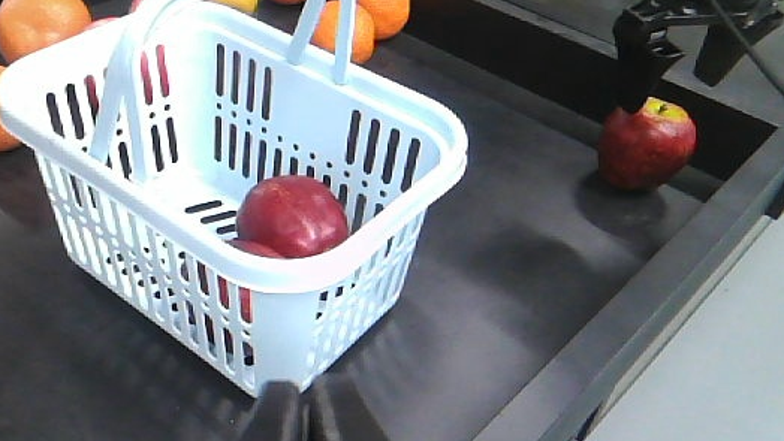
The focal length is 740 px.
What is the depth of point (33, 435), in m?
0.454
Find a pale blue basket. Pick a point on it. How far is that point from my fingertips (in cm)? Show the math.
Where the fingertips would meet: pixel (305, 421), depth ≈ 12.0 cm
Pale blue basket: pixel (436, 126), depth ≈ 46.9 cm
Forward = object depth − fingertip depth = 46.9 − 12.0 = 34.9 cm
Right of the fingertips ≈ 8.4 cm
Down from the fingertips ≈ -10.1 cm
Straight-line distance = √(forward² + right² + down²) = √(34.9² + 8.4² + (-10.1)²) = 37.3 cm
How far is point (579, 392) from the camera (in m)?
0.404
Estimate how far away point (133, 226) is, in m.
0.435
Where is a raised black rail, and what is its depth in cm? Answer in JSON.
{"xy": [683, 275], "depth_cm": 47.4}
